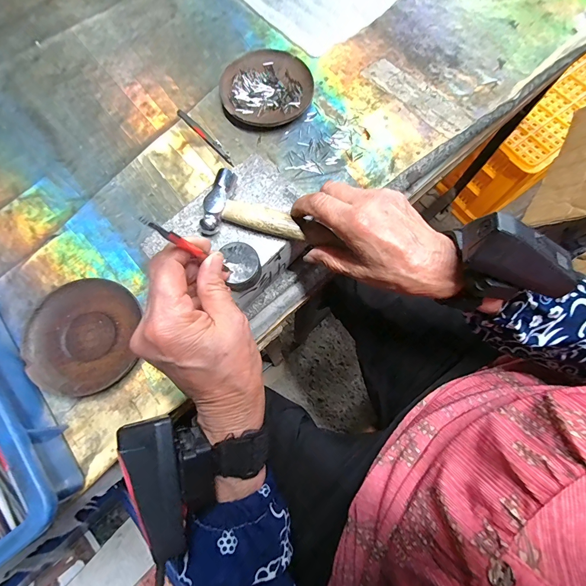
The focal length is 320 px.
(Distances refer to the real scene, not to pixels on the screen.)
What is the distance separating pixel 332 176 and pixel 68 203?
304 mm

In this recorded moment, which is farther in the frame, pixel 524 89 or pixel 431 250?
pixel 524 89

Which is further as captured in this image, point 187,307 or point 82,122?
point 82,122

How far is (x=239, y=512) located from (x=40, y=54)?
1.973ft

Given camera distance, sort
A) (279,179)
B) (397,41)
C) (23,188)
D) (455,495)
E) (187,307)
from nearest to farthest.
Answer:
(187,307), (455,495), (279,179), (23,188), (397,41)

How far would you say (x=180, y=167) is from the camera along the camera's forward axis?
1.267 ft

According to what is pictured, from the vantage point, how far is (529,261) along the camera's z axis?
0.633 ft

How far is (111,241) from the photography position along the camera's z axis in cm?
35.6

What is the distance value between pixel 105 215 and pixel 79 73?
22.4 centimetres

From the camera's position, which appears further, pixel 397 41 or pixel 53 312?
pixel 397 41

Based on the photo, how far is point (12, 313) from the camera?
339mm

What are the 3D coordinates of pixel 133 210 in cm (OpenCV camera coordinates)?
(-18.2, -9.5, 37.2)

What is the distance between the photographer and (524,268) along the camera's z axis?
0.646 feet

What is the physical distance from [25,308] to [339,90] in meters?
0.450

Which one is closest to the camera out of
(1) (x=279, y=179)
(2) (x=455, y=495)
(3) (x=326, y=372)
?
(2) (x=455, y=495)

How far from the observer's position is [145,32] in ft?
1.475

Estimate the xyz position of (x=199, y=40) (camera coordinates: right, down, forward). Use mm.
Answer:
(-128, -348, 447)

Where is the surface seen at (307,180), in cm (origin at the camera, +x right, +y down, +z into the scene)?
(1.7, -13.3, 38.4)

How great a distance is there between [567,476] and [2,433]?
1.164 feet

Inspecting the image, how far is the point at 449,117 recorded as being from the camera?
16.08 inches

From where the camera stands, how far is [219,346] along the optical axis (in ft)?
0.631

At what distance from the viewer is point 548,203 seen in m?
0.387

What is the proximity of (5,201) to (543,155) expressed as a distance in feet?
3.284
